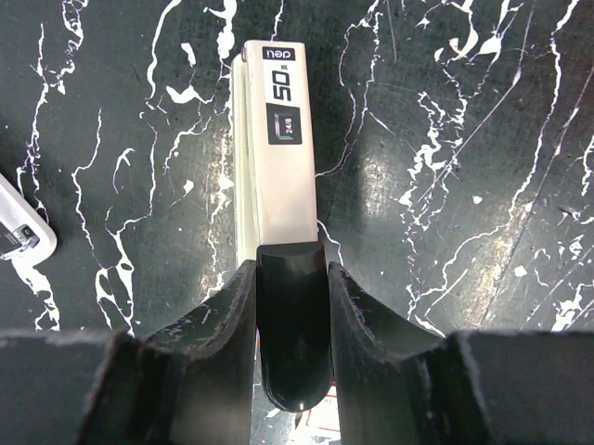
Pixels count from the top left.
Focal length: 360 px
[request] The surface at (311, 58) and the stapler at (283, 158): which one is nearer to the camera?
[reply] The stapler at (283, 158).
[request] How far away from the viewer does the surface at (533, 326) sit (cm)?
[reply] Around 20.7 centimeters.
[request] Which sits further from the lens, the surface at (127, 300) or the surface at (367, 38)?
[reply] The surface at (127, 300).
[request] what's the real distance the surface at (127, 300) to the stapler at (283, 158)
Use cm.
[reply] Around 15.3 centimeters.
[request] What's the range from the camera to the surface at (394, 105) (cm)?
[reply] Around 18.1 centimeters.
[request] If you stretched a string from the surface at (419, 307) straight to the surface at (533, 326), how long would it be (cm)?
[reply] Around 6.6 centimeters.
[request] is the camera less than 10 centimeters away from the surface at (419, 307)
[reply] No.
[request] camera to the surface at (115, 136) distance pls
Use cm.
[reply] Around 19.7 centimeters.
